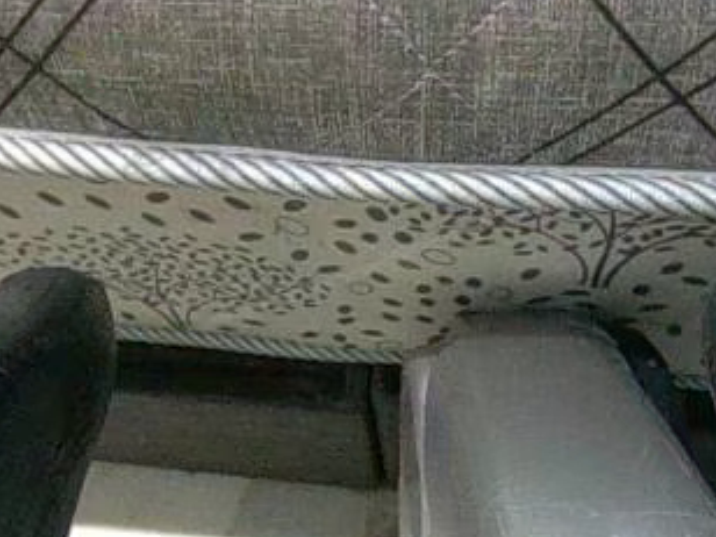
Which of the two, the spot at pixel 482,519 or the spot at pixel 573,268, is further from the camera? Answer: spot at pixel 573,268
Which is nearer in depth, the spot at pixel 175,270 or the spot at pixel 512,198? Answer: spot at pixel 512,198
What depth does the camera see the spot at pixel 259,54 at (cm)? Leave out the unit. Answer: 20.4
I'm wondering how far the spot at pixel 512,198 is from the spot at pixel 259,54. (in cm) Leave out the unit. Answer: 6.6
